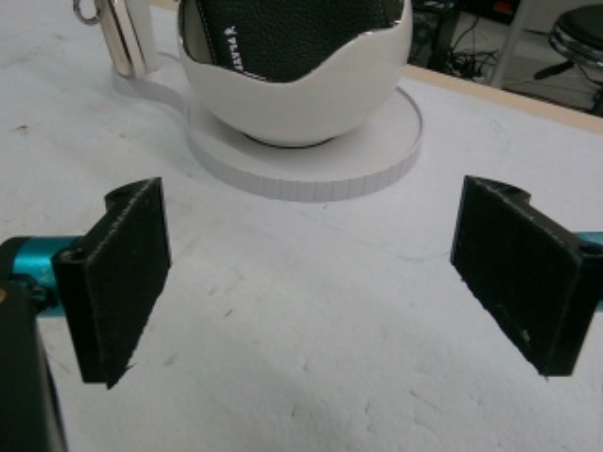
At what distance from the camera does the wallet at x=294, y=32 appear? A rough figure will do. ~9 inches
Please determine how far apart the point at x=562, y=93 and the wallet at x=294, y=32 are. A rough figure will do. ~78 inches
How distant is the point at x=588, y=132 from the bowl at x=294, y=104? A rough figure will do. ~10 inches
Please tell me the depth of the point at x=562, y=93 as seen from the camera. A rough figure will do. ~70 inches
What distance separates the bowl at x=294, y=104 from the camera? A rough figure will do. ~8 inches
what depth is the point at x=394, y=68 at
A rough figure will do. ~9 inches
Tell me how far into the scene the point at x=19, y=161 sits, measured from the camera. A rough figure will do. ~10 inches
